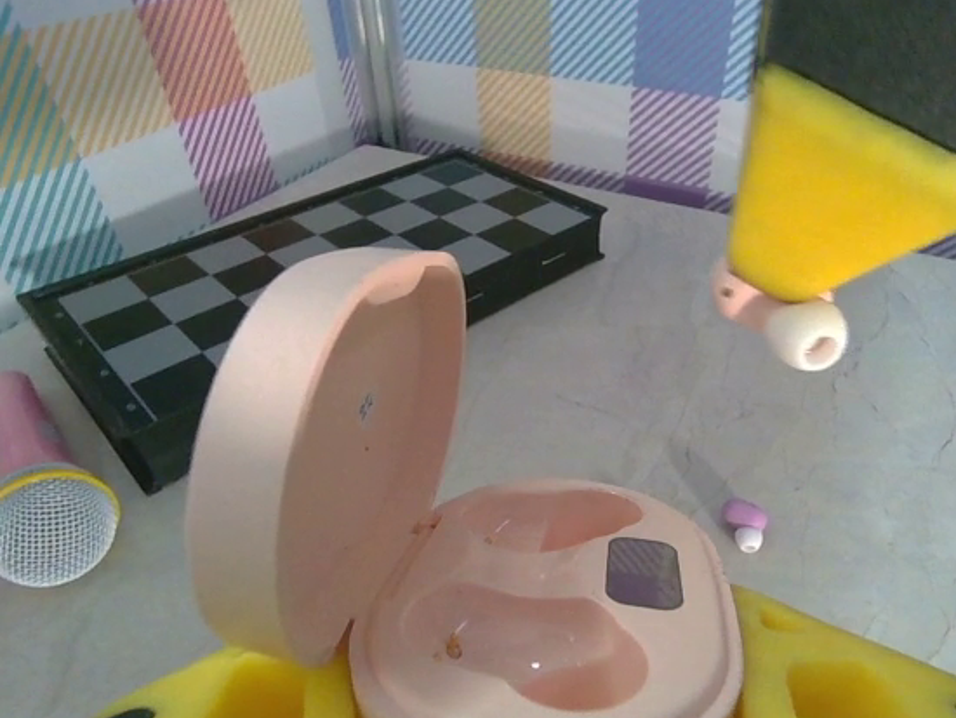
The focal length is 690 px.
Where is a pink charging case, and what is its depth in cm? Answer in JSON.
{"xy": [539, 631], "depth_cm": 6.9}
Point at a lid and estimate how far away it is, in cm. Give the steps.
Pixel: (331, 409)
Endpoints: (267, 652), (373, 249)
Size in the image = √((373 - 267)² + (652 - 249)²) = 417 px
Real size ≈ 3.8 cm
Depth = focal length × real size / size in the image = 690 × 3.8 / 417 = 6.3 cm
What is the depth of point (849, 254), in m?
0.095
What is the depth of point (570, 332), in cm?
46.4
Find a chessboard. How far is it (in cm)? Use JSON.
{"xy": [136, 331], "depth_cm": 39.6}
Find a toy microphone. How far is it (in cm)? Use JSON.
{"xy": [59, 515], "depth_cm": 29.5}
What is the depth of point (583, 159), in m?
0.730
